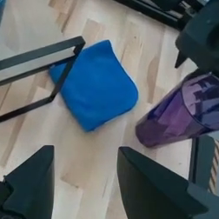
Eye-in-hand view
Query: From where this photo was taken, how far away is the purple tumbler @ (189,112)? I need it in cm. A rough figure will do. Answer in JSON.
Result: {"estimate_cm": 42}
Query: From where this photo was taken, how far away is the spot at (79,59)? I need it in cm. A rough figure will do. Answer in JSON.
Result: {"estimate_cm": 53}
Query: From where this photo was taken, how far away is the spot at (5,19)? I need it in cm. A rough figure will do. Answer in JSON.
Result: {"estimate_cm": 35}
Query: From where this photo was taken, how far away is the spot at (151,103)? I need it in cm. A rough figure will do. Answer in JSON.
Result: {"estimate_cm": 58}
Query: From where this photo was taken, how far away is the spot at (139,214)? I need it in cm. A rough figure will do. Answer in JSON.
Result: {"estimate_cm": 9}
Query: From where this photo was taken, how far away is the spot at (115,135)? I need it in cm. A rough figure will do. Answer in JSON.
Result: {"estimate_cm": 52}
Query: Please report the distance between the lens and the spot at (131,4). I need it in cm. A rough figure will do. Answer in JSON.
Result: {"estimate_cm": 65}
